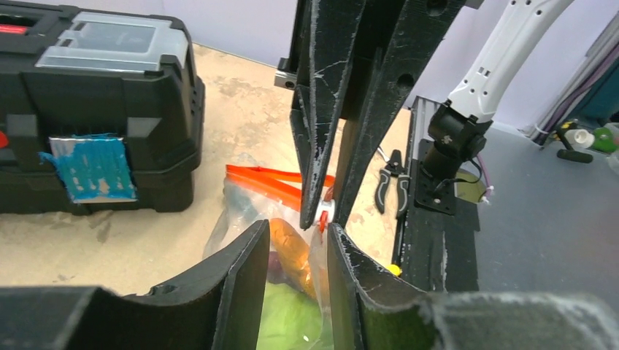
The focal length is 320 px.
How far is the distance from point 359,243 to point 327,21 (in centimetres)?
38.0

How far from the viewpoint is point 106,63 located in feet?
1.018

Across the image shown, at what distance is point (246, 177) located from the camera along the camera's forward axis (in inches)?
8.56

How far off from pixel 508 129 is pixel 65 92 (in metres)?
0.871

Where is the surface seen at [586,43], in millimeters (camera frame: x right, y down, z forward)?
(561, -274, 641)

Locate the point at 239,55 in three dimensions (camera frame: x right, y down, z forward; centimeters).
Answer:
(-20.9, -34.1, 88.8)

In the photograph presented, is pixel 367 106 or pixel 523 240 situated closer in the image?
pixel 367 106

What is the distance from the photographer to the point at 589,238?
55.0cm

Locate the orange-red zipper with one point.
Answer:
(266,181)

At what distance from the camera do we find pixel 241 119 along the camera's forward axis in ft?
2.060

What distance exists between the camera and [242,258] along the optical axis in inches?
3.90

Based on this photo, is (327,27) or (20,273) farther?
(20,273)

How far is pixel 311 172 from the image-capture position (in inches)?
5.90

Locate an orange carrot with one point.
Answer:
(292,244)

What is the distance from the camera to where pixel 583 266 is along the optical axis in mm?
501

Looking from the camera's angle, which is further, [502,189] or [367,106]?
[502,189]

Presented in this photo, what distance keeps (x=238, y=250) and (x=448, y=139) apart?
1.557 ft

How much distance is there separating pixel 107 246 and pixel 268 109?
397mm

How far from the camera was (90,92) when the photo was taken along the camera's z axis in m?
0.302
